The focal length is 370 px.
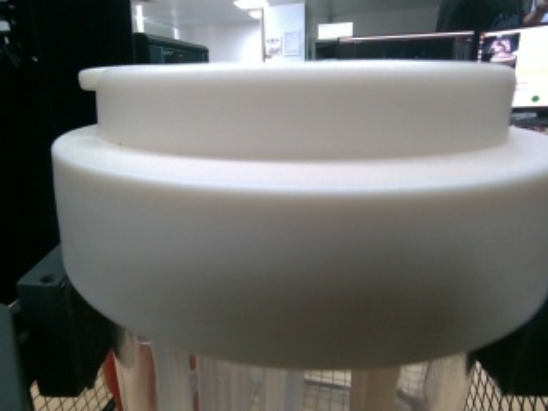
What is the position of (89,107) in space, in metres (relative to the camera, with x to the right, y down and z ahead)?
(-0.682, -0.365, 1.327)

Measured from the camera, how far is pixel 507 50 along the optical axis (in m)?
1.682

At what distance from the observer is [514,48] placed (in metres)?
1.665

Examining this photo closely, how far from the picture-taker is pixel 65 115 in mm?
1322

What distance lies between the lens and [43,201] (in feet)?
4.385

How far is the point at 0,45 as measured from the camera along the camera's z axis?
1164 millimetres

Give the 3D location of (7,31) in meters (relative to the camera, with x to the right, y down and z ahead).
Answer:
(-0.884, -0.578, 1.163)

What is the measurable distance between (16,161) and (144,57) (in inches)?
23.66

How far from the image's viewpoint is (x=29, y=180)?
128.7 cm

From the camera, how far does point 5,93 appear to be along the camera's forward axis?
1207 millimetres

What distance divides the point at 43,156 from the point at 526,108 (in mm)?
1987

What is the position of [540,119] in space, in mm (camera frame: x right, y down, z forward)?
(1083, -353, 1591)

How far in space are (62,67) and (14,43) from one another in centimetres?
15.6

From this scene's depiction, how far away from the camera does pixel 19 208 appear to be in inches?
50.10

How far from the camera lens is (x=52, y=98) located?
127.9 centimetres
